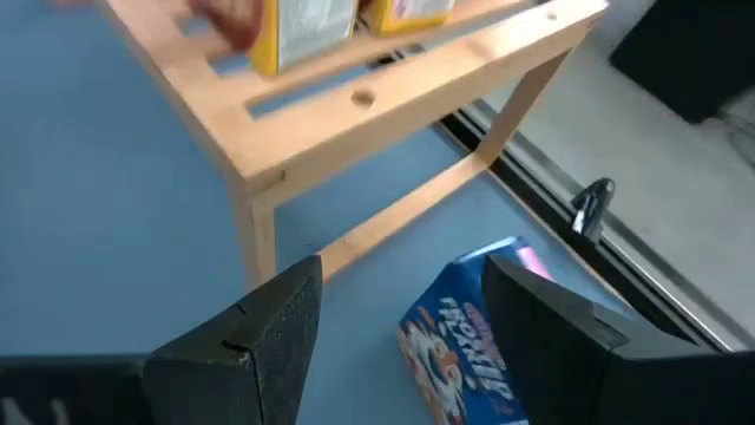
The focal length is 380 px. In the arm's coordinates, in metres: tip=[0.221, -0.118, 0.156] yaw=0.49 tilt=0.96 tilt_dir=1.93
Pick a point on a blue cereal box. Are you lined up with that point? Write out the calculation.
Blue cereal box: pixel (446, 342)
Where the gripper would land, going straight down: (344, 380)
Offset right in the image ~ 0.048 m
Offset up in the image ~ 0.009 m
Image right, in the arm's axes = (cos(yaw), sin(yaw)) = (cos(0.49), sin(0.49)) = (0.882, 0.471)
Image up, in the arm's axes = (-sin(yaw), cos(yaw)) = (-0.471, 0.882)
Move = offset right * image right + offset up * image up = 0.048 * (0.882, 0.471) + 0.009 * (-0.471, 0.882) = (0.038, 0.031) m
Target = tip + move = (0.221, -0.118) + (0.038, 0.031) = (0.259, -0.087) m
Length of the move = sqrt(0.038**2 + 0.031**2) = 0.049 m
Lined up (within 0.02 m)? 0.049 >= 0.02, so no
